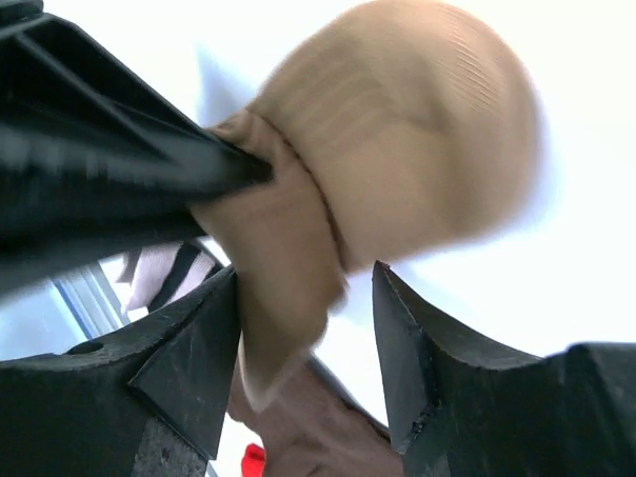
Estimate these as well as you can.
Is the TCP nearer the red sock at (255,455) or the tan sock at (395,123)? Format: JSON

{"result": "tan sock"}

